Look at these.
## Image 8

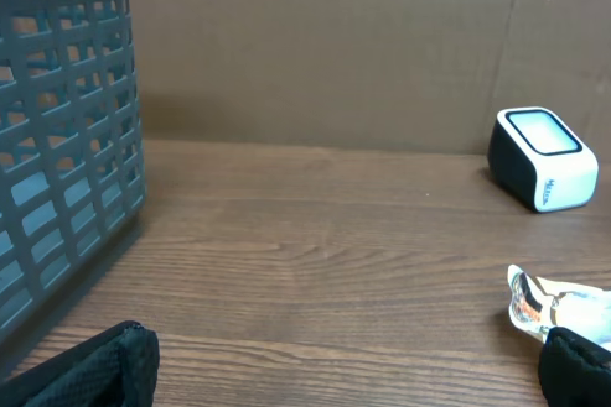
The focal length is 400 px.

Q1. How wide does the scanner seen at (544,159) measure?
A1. 0.143 meters.

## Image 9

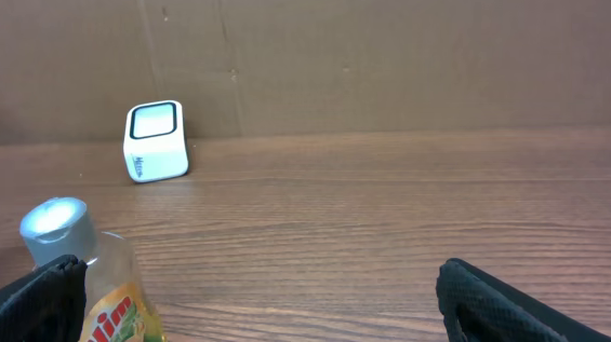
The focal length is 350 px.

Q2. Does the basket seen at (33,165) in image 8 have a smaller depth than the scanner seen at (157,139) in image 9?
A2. Yes.

